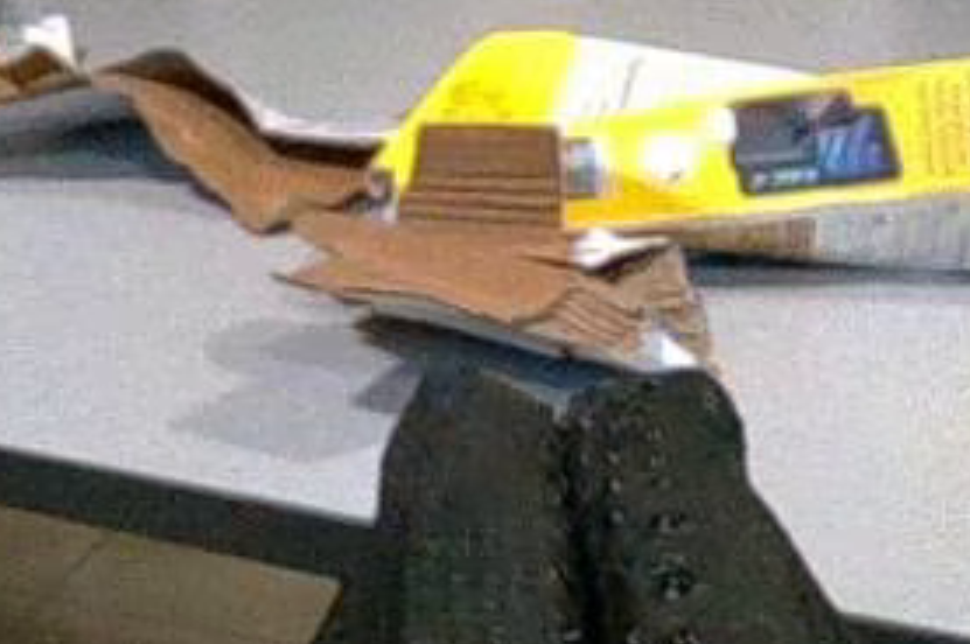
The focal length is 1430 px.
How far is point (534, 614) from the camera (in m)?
0.07
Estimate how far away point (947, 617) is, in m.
0.25
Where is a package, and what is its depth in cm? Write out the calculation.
Pixel: (957, 159)
Endpoints: (788, 256), (792, 74)
Apparent size = √((792 − 788)² + (256 − 74)²) = 182 px
Actual size ≈ 4.9 cm
Depth = focal length × actual size ÷ apparent size = 1430 × 4.9 ÷ 182 = 38.5 cm
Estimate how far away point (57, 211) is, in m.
0.47
